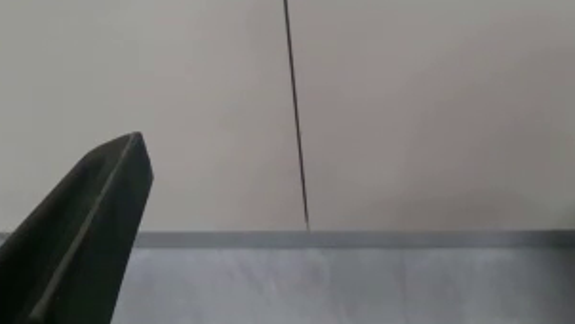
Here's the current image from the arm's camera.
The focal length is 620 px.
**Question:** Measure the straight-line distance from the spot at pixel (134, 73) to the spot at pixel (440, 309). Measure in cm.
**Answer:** The straight-line distance between the spot at pixel (134, 73) and the spot at pixel (440, 309) is 46.1 centimetres.

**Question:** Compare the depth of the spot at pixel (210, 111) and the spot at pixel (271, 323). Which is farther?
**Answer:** Of the spot at pixel (210, 111) and the spot at pixel (271, 323), the more remote from the camera is the spot at pixel (271, 323).

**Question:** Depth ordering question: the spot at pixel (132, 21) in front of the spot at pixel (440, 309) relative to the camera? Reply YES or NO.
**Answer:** YES

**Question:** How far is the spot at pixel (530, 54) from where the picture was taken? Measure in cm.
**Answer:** Measured from the camera, the spot at pixel (530, 54) is 52.9 centimetres away.

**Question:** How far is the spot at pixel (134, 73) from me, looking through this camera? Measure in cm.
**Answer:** The camera's distance to the spot at pixel (134, 73) comes out to 56.8 centimetres.

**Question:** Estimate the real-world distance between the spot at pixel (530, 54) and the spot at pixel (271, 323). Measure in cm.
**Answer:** The direct distance between the spot at pixel (530, 54) and the spot at pixel (271, 323) works out to 44.1 centimetres.

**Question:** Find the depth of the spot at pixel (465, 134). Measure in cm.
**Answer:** From the viewpoint of this photo, the spot at pixel (465, 134) is 60.6 centimetres away.

